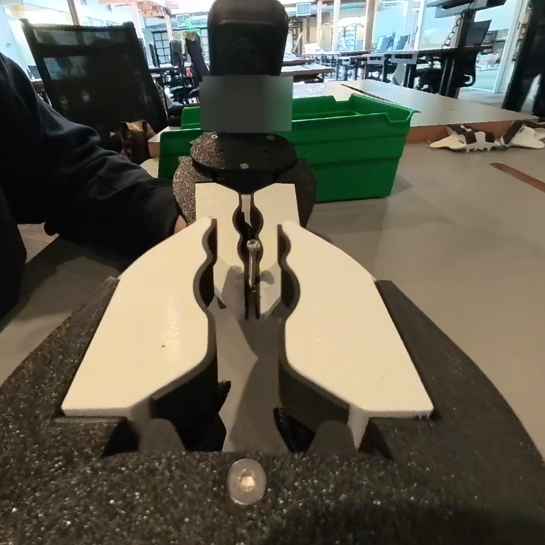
The distance between the lens and the screw at (249,265) is 6.2 inches.
Between the spot at pixel (258,345) and the spot at pixel (309,86), the nearer to the camera turns out to be the spot at pixel (258,345).
The depth of the spot at pixel (388,374) is 2.8 inches.
Of the spot at pixel (302,278) and the spot at pixel (119,60), the camera is closer to the spot at pixel (302,278).
The spot at pixel (418,57) lies at roughly 148.4 inches from the camera.
From where the picture was taken, the spot at pixel (214,312) is about 10.2 inches away.
The distance from the spot at pixel (214,312) to the screw at (249,265) is 4.4 inches.
